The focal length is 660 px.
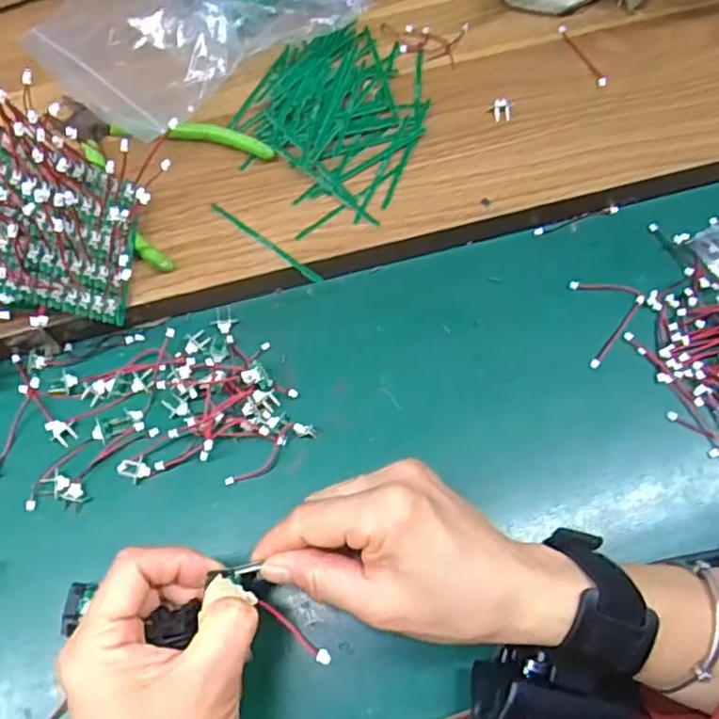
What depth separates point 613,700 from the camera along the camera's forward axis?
30.1 centimetres

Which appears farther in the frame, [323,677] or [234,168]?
[234,168]

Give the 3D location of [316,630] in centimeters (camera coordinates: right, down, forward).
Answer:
(-2.2, 14.1, 34.2)

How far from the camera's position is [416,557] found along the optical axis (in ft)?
0.866

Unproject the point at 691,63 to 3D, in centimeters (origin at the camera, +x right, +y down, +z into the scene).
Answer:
(22.5, -20.1, 44.6)

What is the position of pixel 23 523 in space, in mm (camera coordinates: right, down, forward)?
(-184, 90, 361)

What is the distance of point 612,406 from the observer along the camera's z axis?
0.385 meters

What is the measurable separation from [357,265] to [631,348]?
174mm

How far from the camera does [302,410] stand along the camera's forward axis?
38.2cm

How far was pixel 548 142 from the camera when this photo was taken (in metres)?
0.421

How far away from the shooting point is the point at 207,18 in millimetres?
398

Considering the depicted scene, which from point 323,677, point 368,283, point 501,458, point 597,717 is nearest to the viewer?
point 597,717

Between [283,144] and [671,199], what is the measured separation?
0.254 metres

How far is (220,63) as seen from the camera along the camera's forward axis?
0.404 meters

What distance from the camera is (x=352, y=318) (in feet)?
1.333

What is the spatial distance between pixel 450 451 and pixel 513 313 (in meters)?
0.095

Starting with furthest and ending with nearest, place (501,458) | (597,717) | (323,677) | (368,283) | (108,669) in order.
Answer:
(368,283)
(501,458)
(323,677)
(597,717)
(108,669)

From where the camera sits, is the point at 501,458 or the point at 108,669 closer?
the point at 108,669

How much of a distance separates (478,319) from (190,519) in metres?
0.205

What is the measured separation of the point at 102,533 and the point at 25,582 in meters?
0.046

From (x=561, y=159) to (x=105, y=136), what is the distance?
0.294 metres

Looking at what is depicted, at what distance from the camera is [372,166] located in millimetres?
414
